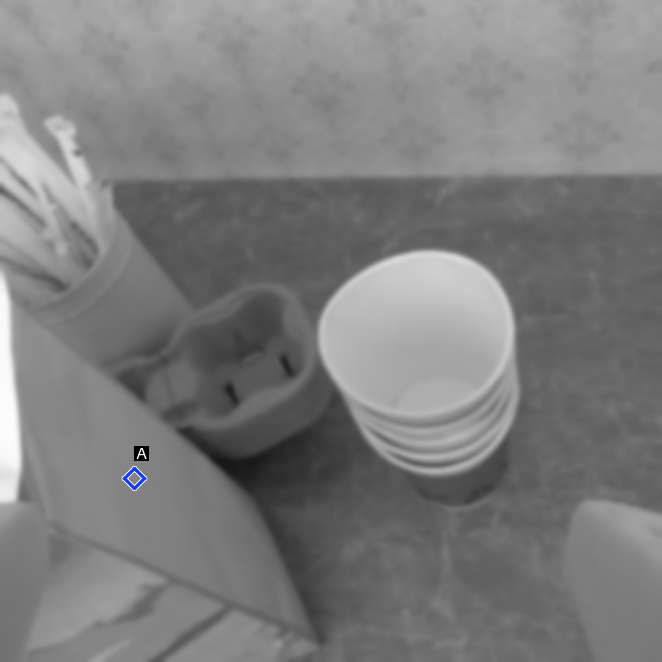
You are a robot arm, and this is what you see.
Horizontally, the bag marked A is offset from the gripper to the left.
